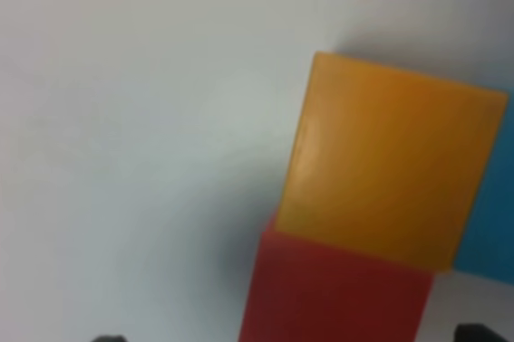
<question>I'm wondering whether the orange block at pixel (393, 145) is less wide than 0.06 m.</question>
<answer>yes</answer>
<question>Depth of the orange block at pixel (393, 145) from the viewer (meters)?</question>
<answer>0.116 m</answer>
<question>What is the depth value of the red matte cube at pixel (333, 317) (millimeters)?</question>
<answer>128 mm</answer>
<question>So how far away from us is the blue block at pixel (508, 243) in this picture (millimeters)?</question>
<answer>123 mm</answer>
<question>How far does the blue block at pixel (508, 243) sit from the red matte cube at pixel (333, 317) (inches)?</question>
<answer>1.7 in</answer>
